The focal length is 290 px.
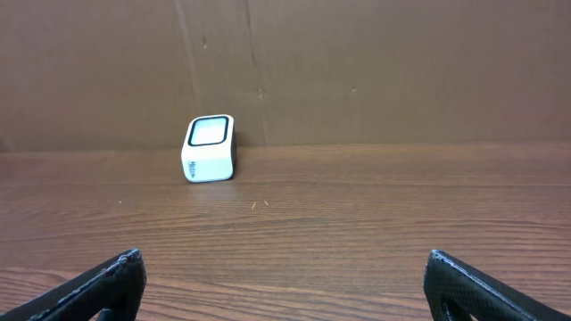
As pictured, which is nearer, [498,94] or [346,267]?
[346,267]

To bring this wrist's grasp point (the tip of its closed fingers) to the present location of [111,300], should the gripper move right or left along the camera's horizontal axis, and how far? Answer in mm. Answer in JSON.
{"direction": "left", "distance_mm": 46}

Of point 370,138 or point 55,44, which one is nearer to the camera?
point 370,138

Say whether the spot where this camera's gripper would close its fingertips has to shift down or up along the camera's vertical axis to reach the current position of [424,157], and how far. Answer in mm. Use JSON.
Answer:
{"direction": "up", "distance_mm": 38}

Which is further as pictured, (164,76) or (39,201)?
(164,76)

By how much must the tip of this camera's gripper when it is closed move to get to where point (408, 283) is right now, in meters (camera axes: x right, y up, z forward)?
(0.130, -0.093, 0.202)

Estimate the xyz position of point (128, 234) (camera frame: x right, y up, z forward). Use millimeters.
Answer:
(-223, -108, 416)

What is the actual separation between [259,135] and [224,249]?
0.33 meters

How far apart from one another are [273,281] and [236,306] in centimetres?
4.6

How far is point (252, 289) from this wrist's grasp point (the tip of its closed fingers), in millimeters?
240

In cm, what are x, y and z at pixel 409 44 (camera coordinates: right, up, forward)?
(23.0, 20.9, 52.1)

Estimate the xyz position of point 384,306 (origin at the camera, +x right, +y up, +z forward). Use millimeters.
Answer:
(97, -141, 276)

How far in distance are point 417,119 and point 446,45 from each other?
140 millimetres

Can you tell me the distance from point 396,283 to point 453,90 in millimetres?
410

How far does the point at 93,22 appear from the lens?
61.5cm

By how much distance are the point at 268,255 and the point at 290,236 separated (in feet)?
0.14

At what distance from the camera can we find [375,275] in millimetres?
310

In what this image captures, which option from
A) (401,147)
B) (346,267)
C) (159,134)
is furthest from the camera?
(159,134)

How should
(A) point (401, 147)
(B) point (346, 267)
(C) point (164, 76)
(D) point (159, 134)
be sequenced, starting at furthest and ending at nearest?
(D) point (159, 134)
(C) point (164, 76)
(A) point (401, 147)
(B) point (346, 267)

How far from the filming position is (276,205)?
44.5 cm

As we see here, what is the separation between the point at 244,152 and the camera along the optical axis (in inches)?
25.12

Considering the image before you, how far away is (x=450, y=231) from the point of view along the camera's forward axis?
14.07 inches

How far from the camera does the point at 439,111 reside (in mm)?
563

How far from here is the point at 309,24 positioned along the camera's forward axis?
1.765ft

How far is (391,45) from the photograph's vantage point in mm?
528

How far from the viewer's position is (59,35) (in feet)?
2.11

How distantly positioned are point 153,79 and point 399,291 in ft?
2.04
